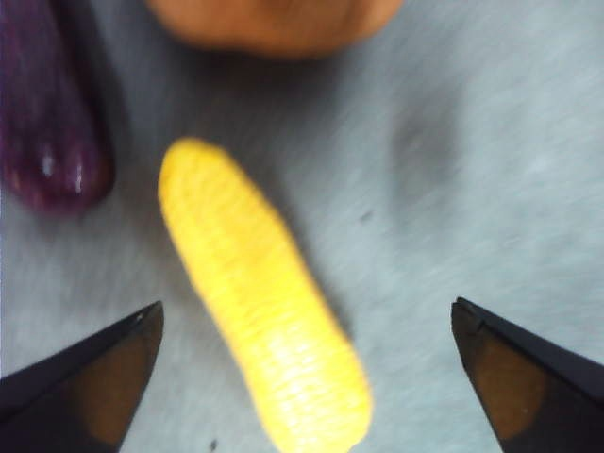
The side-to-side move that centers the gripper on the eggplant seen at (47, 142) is 8 cm left.
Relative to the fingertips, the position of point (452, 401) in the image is lower.
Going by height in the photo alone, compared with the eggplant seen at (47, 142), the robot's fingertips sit lower.
